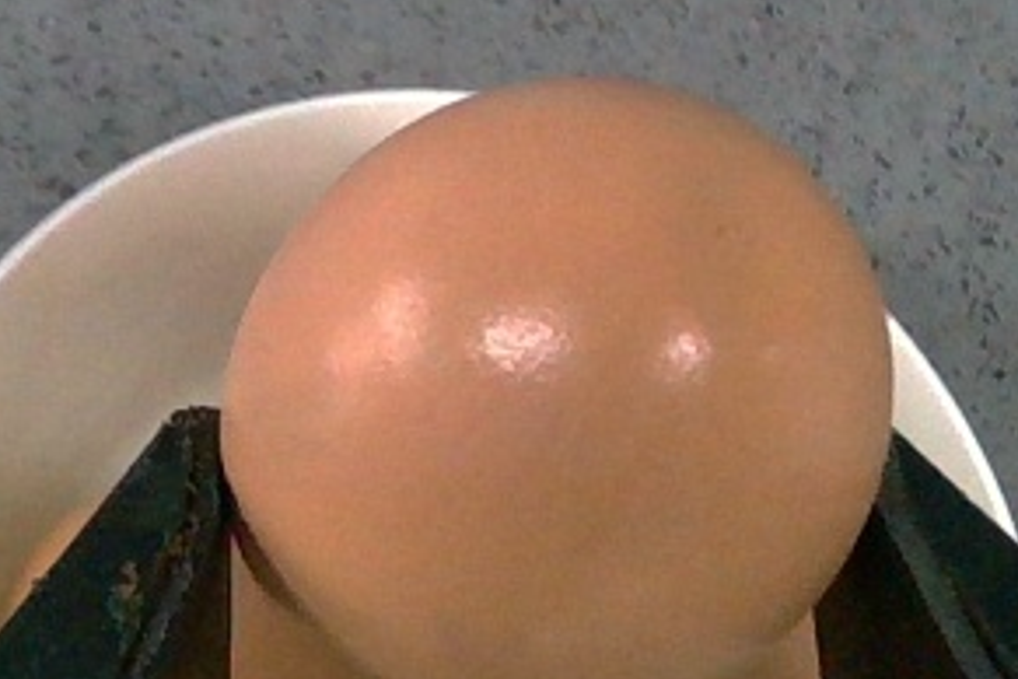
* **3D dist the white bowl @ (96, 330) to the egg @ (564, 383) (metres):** 0.09
